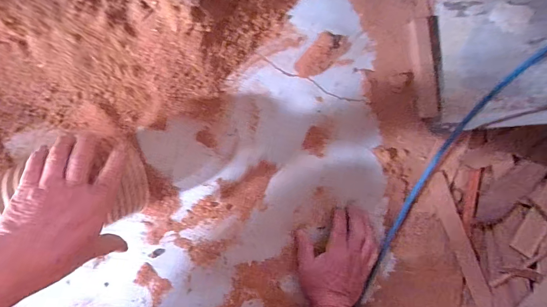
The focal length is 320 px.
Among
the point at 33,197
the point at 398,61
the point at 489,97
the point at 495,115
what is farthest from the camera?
the point at 398,61

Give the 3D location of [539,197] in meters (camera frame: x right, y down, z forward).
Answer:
(0.407, 0.067, 0.493)

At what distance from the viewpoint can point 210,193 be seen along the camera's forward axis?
1.549ft

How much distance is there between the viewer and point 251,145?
1.565 ft

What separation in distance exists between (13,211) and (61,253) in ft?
0.19

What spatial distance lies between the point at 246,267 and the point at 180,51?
0.32 metres

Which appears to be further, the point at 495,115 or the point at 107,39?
the point at 495,115

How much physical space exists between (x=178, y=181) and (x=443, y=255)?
0.43m

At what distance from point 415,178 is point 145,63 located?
0.42 meters

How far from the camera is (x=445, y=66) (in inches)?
19.61

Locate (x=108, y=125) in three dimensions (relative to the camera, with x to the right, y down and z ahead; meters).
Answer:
(-0.231, -0.039, 0.447)

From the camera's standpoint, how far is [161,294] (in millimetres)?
469

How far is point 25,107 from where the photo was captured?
434mm

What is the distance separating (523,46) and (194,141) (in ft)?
1.53

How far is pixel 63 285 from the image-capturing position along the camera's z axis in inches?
17.77

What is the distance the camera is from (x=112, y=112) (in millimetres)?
444

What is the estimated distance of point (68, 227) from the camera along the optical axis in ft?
0.99

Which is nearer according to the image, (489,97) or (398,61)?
(489,97)

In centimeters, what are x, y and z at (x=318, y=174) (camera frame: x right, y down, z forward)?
(6.9, 3.2, 49.3)

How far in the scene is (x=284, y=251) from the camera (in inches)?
19.07

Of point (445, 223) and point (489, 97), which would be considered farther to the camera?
point (445, 223)

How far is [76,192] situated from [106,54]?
0.19m

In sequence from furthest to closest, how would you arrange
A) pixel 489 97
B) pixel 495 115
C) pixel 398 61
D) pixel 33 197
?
pixel 398 61 > pixel 495 115 > pixel 489 97 > pixel 33 197
